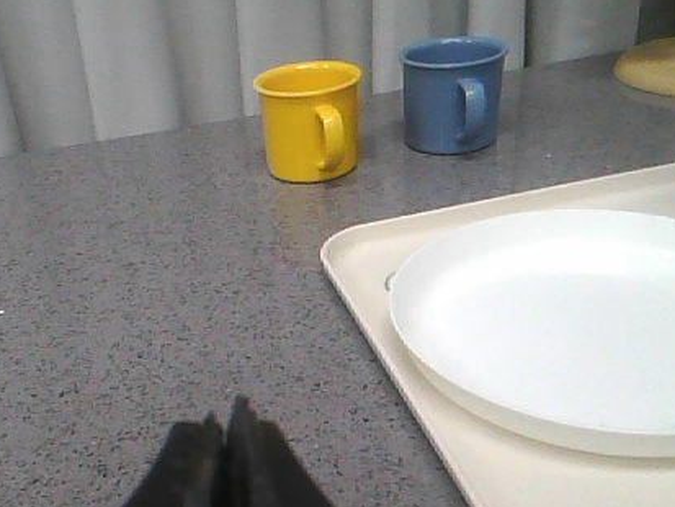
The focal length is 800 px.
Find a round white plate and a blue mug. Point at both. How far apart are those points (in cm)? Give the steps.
Round white plate: pixel (581, 329), depth ~ 38.1 cm
Blue mug: pixel (453, 72), depth ~ 56.0 cm
Difference in the image plane ~ 17.1 cm
Depth difference = 56.0 - 38.1 = 17.9 cm
Total distance = sqrt(difference in the image plane**2 + depth difference**2) = sqrt(17.1**2 + 17.9**2) = 24.8 cm
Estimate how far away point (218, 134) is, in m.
0.704
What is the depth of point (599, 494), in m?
0.293
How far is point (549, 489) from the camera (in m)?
0.298
